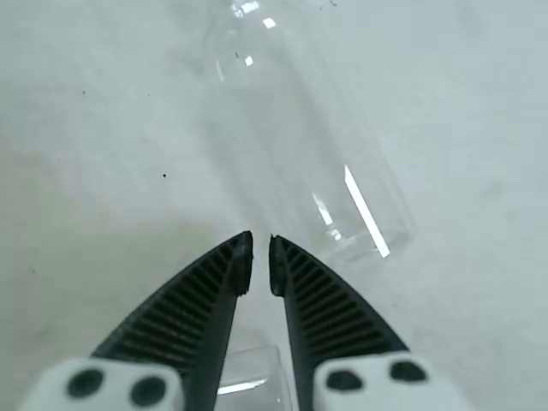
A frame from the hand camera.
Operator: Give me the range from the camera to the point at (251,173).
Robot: 159 millimetres
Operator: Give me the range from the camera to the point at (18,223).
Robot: 156 millimetres
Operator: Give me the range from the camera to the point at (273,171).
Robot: 159 millimetres
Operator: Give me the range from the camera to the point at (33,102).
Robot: 153 millimetres
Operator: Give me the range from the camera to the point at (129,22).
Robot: 153 millimetres
